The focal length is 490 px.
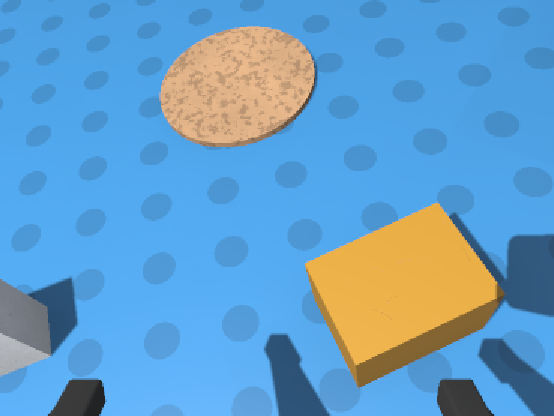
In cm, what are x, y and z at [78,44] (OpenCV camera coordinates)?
(-13.5, -11.1, 33.3)

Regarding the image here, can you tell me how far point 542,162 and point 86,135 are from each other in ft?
0.80

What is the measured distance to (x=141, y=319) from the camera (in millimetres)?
219

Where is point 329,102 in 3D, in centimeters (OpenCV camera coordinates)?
(2.9, -5.7, 26.8)

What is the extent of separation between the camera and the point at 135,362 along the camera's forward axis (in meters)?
0.21

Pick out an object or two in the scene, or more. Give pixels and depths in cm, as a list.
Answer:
- block [403,293]: 16.7 cm
- coaster [237,86]: 28.0 cm

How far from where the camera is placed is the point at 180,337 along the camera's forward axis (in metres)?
0.21

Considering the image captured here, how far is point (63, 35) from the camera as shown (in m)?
0.34

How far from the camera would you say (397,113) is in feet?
0.84

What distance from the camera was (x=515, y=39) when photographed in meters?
0.27

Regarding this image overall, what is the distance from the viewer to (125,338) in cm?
21.6

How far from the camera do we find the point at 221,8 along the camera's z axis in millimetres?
327
